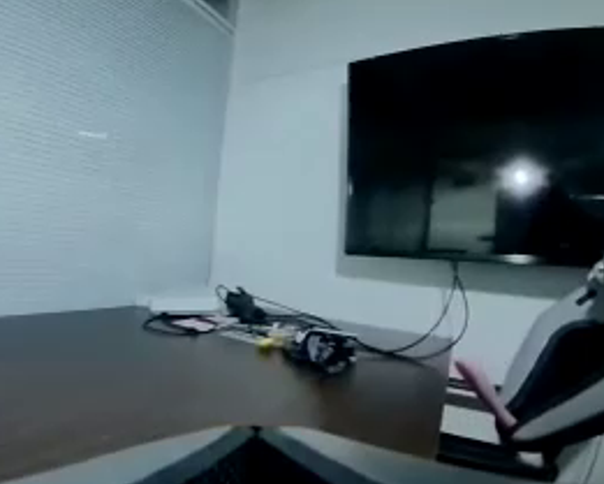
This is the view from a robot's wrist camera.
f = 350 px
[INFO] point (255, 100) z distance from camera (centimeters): 169
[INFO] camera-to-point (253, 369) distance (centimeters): 76
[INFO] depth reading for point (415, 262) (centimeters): 123
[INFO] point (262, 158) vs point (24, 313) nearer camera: point (24, 313)
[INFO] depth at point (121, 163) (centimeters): 122
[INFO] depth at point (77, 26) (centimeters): 100
